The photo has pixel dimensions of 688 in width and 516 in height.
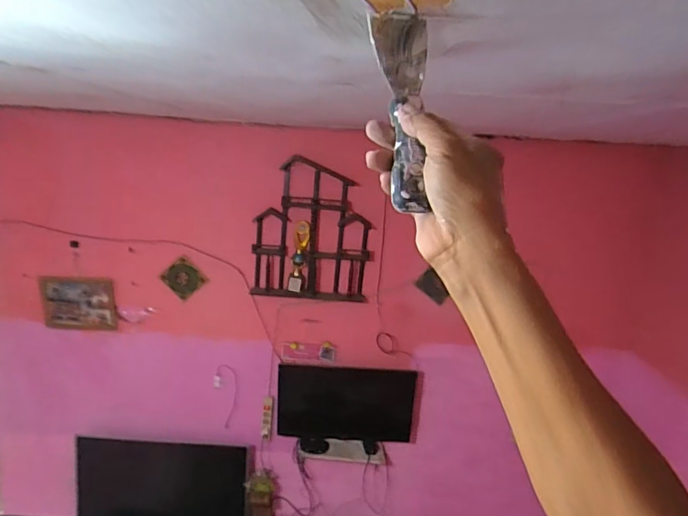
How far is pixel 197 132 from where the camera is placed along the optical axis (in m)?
2.37

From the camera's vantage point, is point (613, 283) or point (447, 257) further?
point (613, 283)

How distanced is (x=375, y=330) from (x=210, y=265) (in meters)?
0.99

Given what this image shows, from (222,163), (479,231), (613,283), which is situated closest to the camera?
(479,231)

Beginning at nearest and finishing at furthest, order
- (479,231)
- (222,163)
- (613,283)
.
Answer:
(479,231)
(613,283)
(222,163)

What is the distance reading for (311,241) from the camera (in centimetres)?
255.9

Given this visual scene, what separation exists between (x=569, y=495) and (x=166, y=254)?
257.8 centimetres

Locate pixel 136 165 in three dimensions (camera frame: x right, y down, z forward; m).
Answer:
(-1.089, -0.486, 2.485)

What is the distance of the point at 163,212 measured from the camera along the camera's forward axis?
2.53m

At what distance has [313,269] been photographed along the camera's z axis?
2618 mm

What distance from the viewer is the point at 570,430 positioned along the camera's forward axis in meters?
0.27

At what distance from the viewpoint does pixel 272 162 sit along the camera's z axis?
2.39 meters

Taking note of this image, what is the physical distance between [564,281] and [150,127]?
2063 mm

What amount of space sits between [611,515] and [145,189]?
2600 mm

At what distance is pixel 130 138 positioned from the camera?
2445 mm

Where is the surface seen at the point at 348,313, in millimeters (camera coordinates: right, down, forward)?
(23, 319, 2713)

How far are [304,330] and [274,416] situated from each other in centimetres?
53.8

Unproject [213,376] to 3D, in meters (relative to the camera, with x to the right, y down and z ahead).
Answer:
(-0.768, 0.700, 2.761)

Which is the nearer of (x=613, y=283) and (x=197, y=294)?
(x=613, y=283)

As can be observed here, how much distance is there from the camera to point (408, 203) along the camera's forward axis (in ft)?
0.99

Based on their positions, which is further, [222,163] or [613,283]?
[222,163]

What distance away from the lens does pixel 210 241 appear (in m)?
2.57

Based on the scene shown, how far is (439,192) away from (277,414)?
2.65 metres
